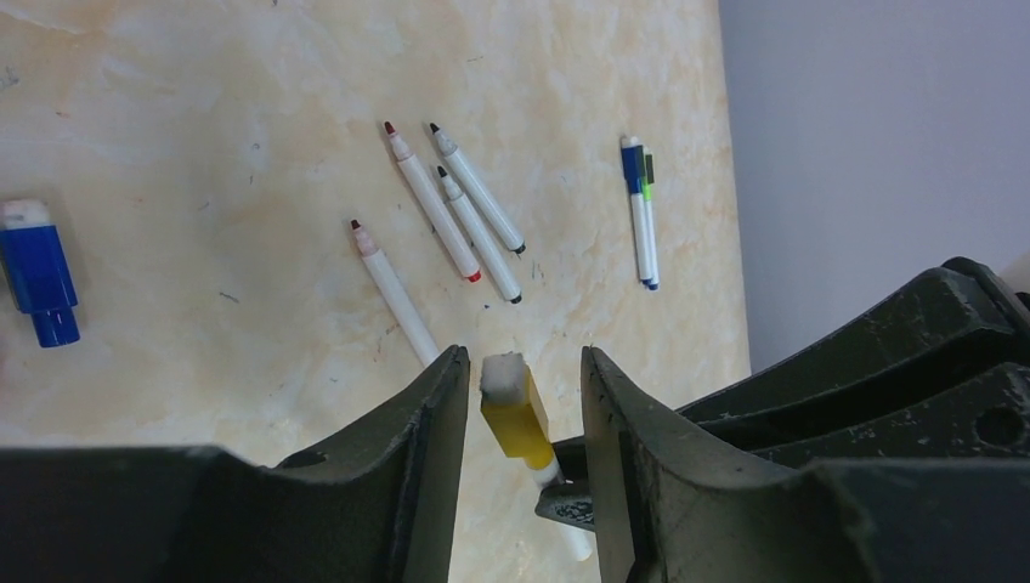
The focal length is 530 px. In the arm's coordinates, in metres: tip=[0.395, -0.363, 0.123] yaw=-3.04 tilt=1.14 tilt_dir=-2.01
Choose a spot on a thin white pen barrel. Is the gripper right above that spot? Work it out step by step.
Thin white pen barrel: at (423, 187)
Spot straight below the gripper: (337, 341)
Error right in the picture ~ 0.036 m
Error up in the picture ~ 0.070 m
Picture right, in the arm's axes = (cos(yaw), sin(yaw)) = (cos(-3.04), sin(-3.04)) = (-0.995, -0.101)
Picture up, in the arm's axes = (-sin(yaw), cos(yaw)) = (0.101, -0.995)
Move = error right * picture right + error up * picture up = 0.036 * (-0.995, -0.101) + 0.070 * (0.101, -0.995) = (-0.029, -0.073) m
Goal = tip + move = (0.395, -0.363) + (-0.029, -0.073) = (0.366, -0.436) m
Length of the move = sqrt((-0.029)**2 + (-0.073)**2) = 0.079 m
Lined up (within 0.02 m)? 0.079 >= 0.02, so no
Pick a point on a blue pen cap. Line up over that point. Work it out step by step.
Blue pen cap: at (30, 243)
Spot straight below the gripper: (337, 341)
Error right in the picture ~ -0.097 m
Error up in the picture ~ 0.032 m
Picture right, in the arm's axes = (cos(yaw), sin(yaw)) = (cos(-3.04), sin(-3.04)) = (-0.995, -0.101)
Picture up, in the arm's axes = (-sin(yaw), cos(yaw)) = (0.101, -0.995)
Move = error right * picture right + error up * picture up = -0.097 * (-0.995, -0.101) + 0.032 * (0.101, -0.995) = (0.100, -0.022) m
Goal = tip + move = (0.395, -0.363) + (0.100, -0.022) = (0.495, -0.385) m
Length of the move = sqrt(0.100**2 + (-0.022)**2) = 0.102 m
Lined up to begin with (within 0.02 m)? 0.102 >= 0.02, so no
